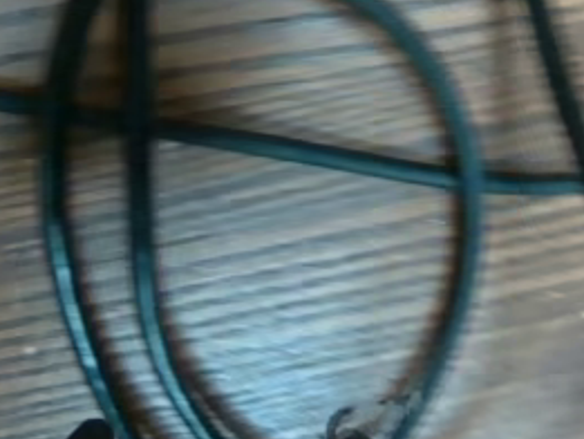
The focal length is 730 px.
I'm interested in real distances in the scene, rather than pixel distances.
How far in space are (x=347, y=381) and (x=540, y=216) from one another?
1.96 inches

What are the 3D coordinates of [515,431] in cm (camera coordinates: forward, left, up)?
(15.9, -4.7, -4.5)

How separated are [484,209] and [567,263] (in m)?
0.022

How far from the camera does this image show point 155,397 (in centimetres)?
14.4

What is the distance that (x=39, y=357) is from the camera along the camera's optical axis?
138mm

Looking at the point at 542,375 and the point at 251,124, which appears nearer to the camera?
the point at 251,124

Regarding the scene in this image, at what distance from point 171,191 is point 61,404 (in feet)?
0.161

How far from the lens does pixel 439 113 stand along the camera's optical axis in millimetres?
135

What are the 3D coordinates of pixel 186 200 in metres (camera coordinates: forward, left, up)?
(0.133, 0.020, 0.004)

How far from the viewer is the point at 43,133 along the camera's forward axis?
0.408 ft

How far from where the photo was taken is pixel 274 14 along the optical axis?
0.125 m

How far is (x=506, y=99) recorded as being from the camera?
0.136 meters

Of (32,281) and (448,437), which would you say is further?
(448,437)

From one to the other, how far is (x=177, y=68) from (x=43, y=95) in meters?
0.024

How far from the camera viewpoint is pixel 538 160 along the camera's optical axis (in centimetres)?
14.1

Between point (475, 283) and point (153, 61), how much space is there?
7.5cm

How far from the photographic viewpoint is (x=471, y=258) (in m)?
0.144

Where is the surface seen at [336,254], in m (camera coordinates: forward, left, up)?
(0.141, -0.008, -0.007)

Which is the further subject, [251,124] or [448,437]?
[448,437]

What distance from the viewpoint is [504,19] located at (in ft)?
0.432
